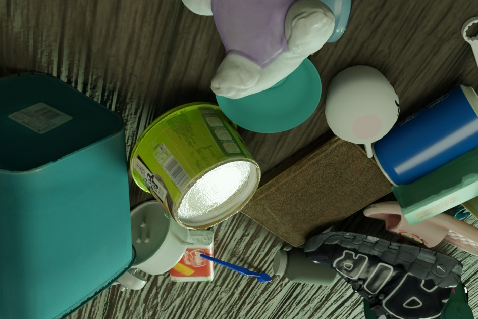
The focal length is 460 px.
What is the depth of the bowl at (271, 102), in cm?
54.7
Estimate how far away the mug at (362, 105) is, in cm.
57.9
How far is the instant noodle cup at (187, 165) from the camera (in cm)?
56.9
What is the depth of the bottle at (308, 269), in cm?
82.2
